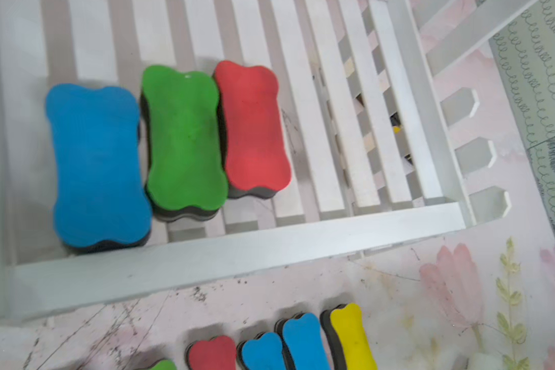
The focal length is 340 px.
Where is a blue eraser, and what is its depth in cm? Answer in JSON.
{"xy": [104, 212], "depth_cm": 14.5}
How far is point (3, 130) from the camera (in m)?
0.152
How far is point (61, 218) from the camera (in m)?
0.139
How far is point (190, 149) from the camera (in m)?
0.166
